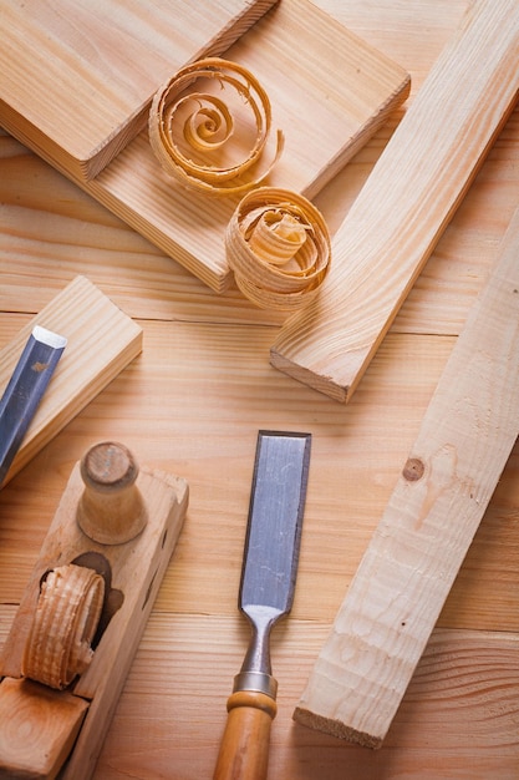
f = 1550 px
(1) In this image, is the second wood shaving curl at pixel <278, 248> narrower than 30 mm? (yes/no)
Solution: No
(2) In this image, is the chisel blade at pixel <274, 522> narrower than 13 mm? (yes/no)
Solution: No
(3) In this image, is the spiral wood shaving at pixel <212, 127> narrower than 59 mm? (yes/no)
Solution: No
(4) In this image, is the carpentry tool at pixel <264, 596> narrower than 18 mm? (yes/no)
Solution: No
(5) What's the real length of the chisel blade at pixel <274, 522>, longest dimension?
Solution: 107 mm
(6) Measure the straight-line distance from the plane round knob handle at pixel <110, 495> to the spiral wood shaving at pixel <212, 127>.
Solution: 299 mm
